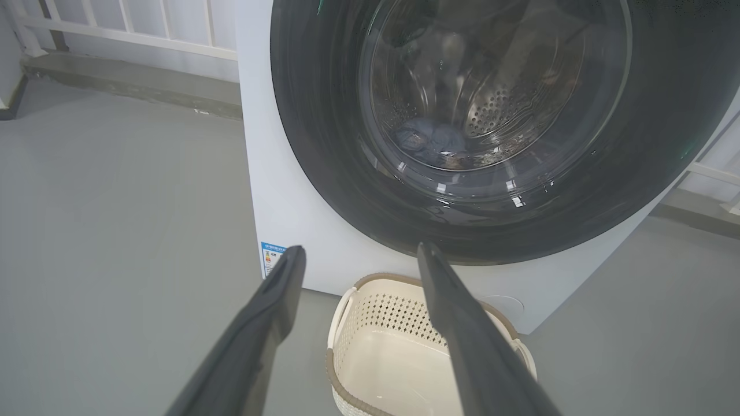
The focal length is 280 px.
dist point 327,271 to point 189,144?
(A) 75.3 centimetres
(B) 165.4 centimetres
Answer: A
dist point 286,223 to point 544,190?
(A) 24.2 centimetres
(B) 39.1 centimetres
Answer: B
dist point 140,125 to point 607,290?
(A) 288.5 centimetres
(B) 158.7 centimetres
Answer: B
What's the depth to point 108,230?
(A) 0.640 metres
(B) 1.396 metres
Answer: A
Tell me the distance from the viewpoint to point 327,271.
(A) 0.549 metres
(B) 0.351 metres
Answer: A
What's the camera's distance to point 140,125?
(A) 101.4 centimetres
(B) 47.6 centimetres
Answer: A
